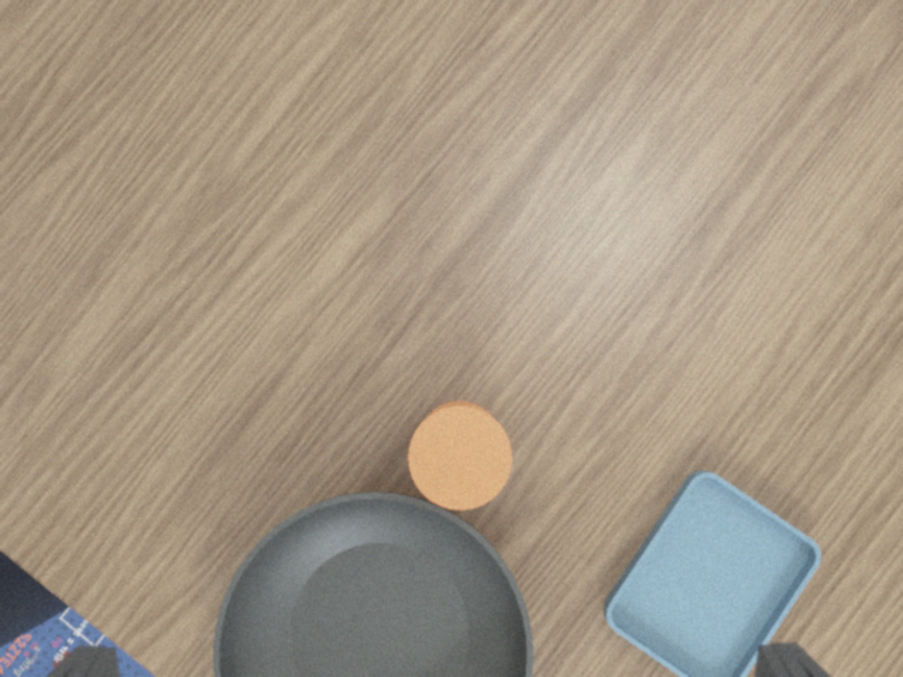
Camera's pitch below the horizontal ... 87 deg
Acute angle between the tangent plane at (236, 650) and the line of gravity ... 31 deg
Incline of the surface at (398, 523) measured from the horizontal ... 34 deg
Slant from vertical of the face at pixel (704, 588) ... 90 deg
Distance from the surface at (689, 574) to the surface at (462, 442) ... 6.1 inches
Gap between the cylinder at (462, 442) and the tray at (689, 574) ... 3.2 inches
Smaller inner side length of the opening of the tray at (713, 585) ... 2.7 inches
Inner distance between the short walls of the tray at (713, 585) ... 3.4 inches
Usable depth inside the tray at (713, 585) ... 0.3 inches
